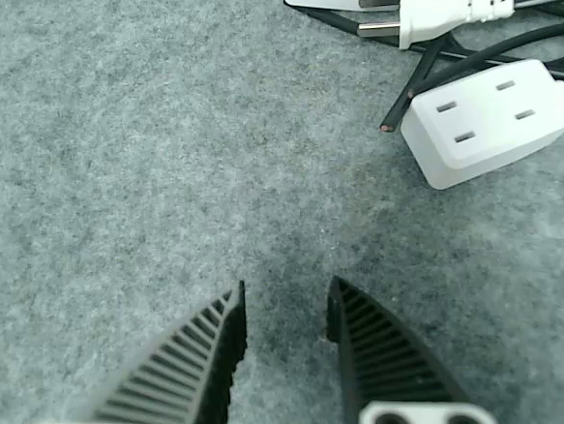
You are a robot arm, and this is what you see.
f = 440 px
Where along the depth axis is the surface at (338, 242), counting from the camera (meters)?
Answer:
In this image, the depth of the surface at (338, 242) is roughly 0.158 m.
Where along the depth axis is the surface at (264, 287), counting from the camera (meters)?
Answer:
In this image, the depth of the surface at (264, 287) is roughly 0.157 m.
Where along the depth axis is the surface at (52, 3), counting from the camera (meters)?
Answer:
In this image, the depth of the surface at (52, 3) is roughly 0.212 m.
